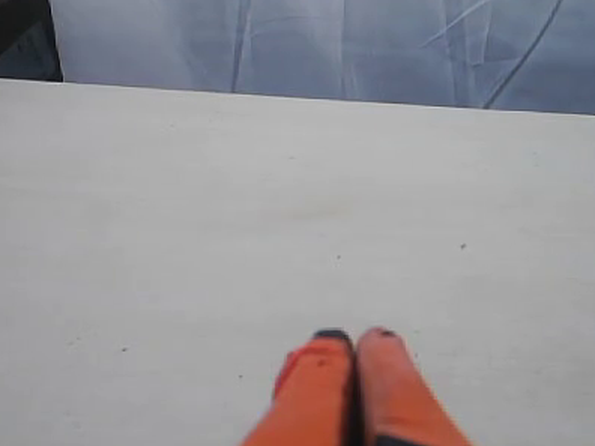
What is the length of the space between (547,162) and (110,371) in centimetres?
38.5

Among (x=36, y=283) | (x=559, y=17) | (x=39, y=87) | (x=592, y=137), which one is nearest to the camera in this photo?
(x=36, y=283)

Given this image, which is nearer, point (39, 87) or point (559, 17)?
point (39, 87)

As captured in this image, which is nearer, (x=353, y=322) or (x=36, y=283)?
(x=353, y=322)

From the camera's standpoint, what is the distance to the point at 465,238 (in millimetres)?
500

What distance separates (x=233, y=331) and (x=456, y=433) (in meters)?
0.338

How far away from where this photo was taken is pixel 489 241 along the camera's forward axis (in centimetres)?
49.7

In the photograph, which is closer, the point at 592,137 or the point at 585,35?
the point at 592,137

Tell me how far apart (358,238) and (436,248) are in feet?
0.173

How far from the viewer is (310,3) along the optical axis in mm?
788

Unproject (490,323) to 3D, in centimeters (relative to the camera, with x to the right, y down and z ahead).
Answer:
(11.2, 5.8, 42.5)

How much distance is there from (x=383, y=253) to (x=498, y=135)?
21.9cm

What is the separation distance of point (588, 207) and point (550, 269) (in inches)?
3.70

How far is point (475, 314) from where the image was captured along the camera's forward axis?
431mm

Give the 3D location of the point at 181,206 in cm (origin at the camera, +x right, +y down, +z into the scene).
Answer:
(-8.2, -1.2, 53.1)

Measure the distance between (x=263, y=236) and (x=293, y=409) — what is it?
0.409 m

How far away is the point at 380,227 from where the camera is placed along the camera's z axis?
0.510 metres

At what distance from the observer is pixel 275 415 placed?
0.295ft

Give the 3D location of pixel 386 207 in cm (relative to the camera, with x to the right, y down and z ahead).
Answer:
(6.5, -1.1, 53.3)

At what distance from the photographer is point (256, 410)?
37.0 cm

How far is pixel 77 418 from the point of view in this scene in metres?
0.367

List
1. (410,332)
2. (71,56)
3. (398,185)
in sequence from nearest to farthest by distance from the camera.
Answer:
1. (410,332)
2. (398,185)
3. (71,56)

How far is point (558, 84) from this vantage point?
81.0 cm
